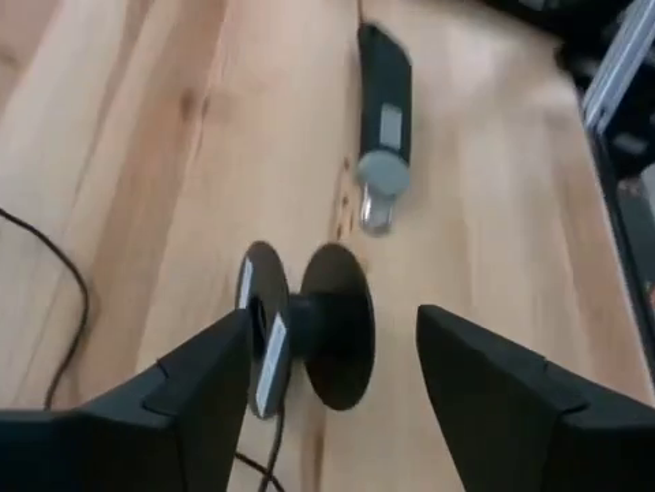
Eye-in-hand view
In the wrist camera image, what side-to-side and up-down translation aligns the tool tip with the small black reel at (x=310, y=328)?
Left by 0.1 in; down by 1.2 in
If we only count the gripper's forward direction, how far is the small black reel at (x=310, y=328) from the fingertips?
2.1 in
